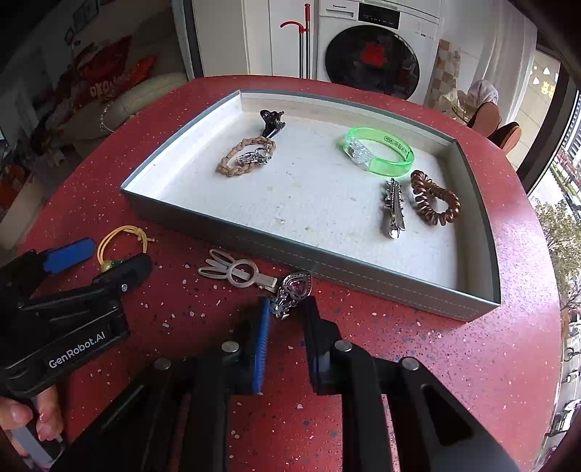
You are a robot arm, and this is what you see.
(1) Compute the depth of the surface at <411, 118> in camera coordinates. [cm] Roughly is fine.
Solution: 28 cm
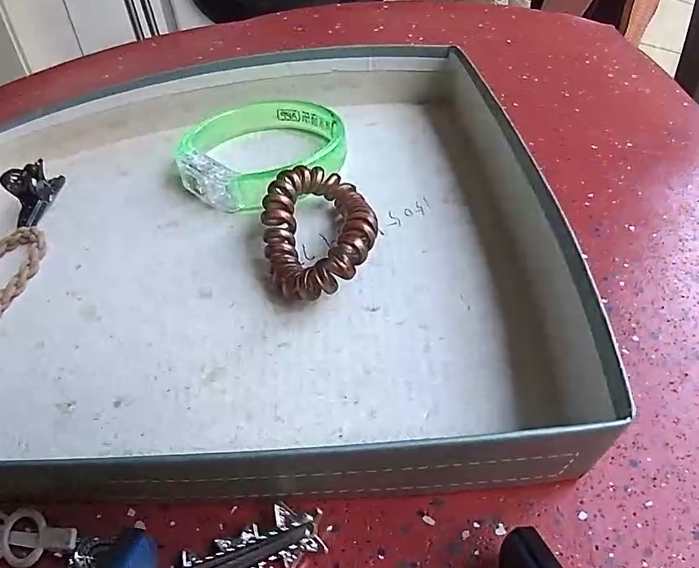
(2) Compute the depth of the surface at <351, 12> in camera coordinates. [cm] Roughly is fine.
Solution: 39 cm
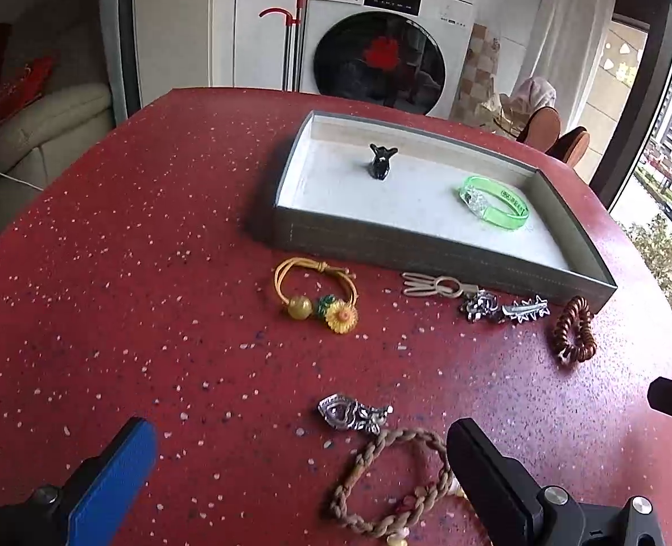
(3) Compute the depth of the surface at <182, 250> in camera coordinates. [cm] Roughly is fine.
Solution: 23 cm
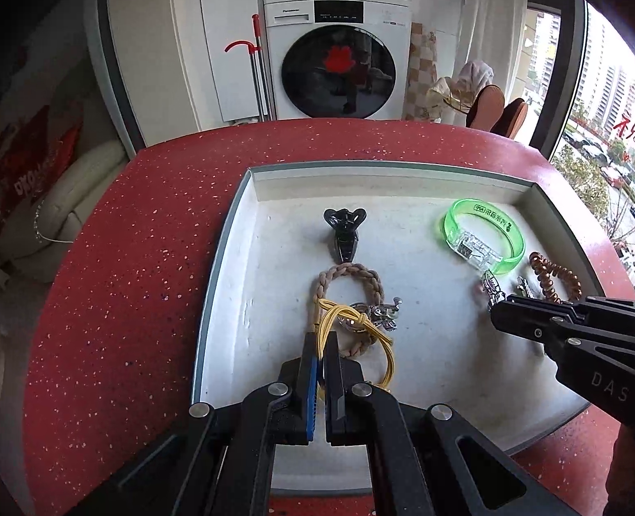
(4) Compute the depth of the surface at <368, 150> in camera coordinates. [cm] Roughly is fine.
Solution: 28 cm
